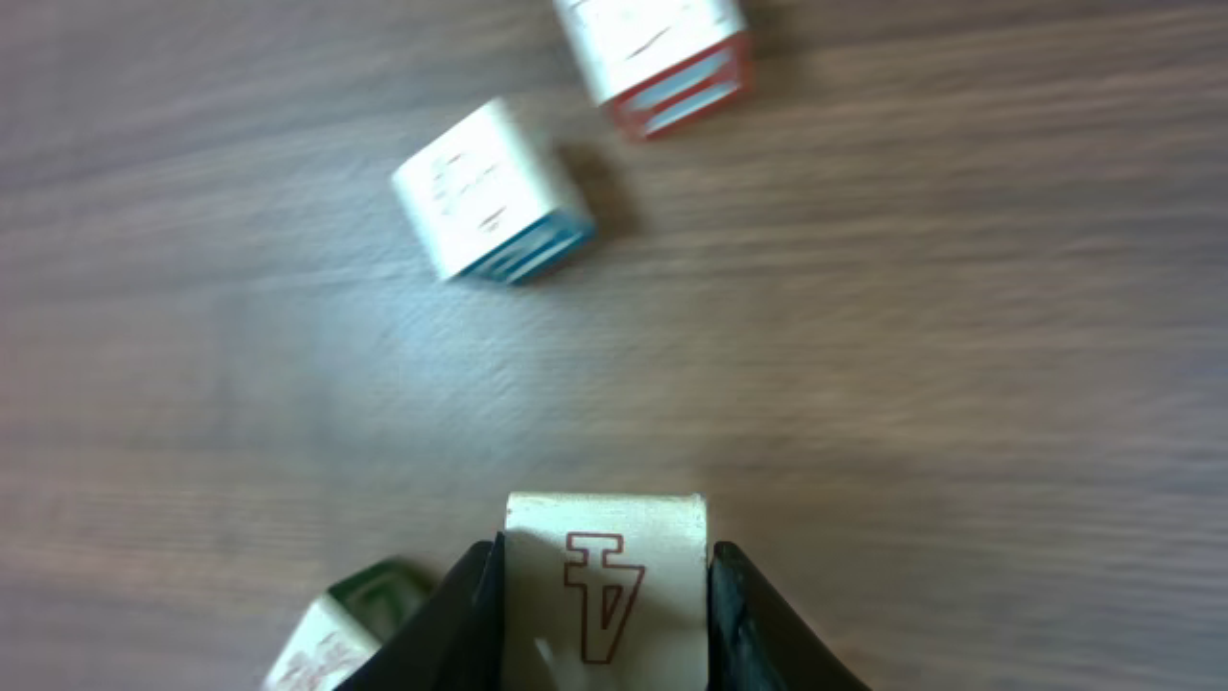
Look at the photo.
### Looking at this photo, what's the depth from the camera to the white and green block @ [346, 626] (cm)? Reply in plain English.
Looks like 14.8 cm.

